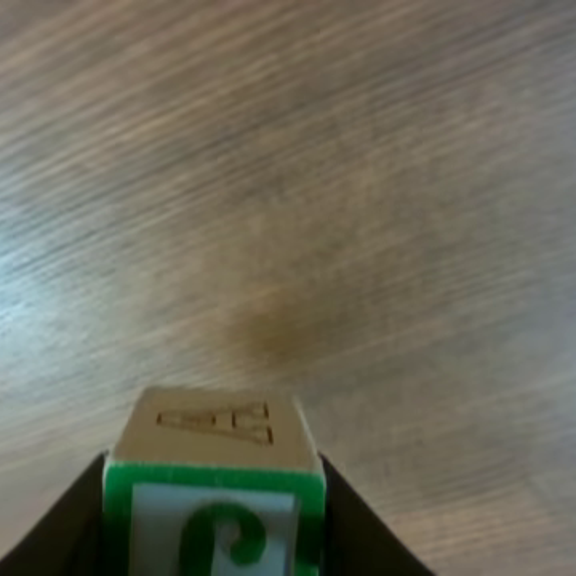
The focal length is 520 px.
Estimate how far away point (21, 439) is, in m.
0.132
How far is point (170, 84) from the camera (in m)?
0.107
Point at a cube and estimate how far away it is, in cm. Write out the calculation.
Location: (212, 471)
Edges: (104, 482), (324, 482)
Size in pixels = 324 − 104 = 220 px
Real size ≈ 3.0 cm
Depth = focal length × real size / size in pixels = 520 × 3.0 / 220 = 7.1 cm
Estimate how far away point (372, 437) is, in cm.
12.0
